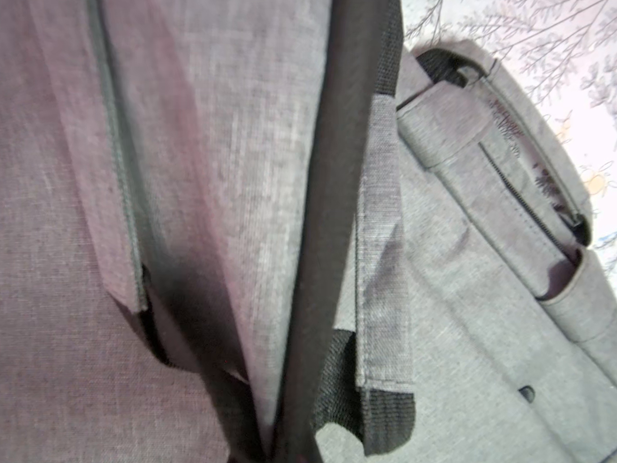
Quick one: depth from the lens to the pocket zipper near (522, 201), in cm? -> 19.1 centimeters
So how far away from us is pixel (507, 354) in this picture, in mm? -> 175 millimeters
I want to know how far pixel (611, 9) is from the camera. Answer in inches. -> 7.9 inches
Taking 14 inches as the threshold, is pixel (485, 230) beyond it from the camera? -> no
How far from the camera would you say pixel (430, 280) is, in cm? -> 16.7 centimeters
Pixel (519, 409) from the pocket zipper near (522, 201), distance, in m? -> 0.108 meters
